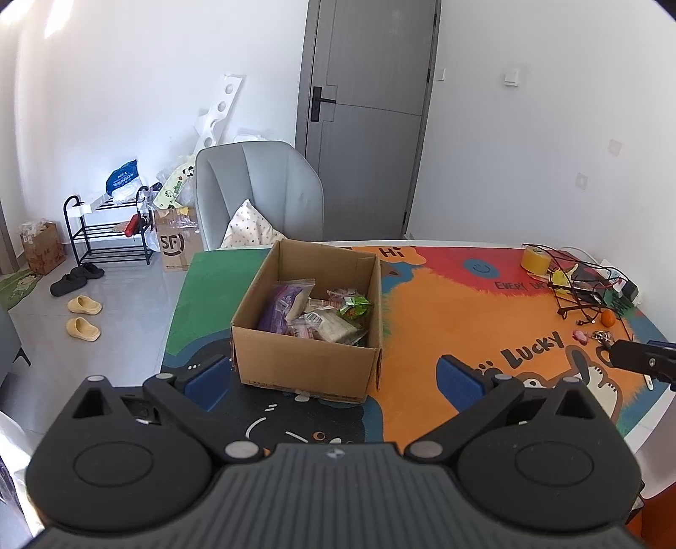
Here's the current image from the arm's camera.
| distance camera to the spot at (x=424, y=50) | 1626 millimetres |
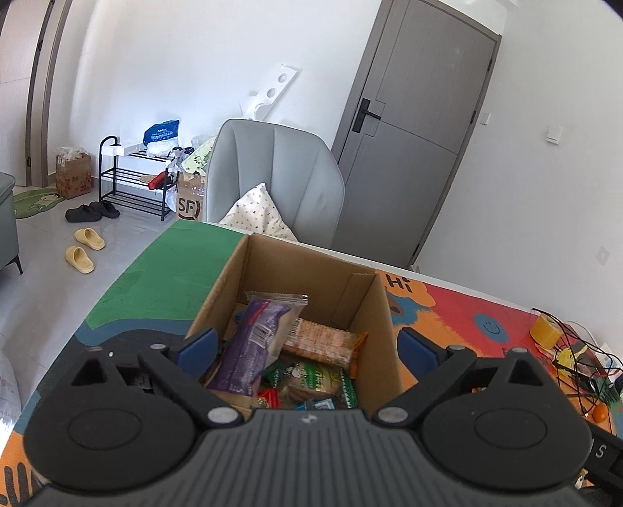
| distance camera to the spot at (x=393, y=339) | 228 millimetres |
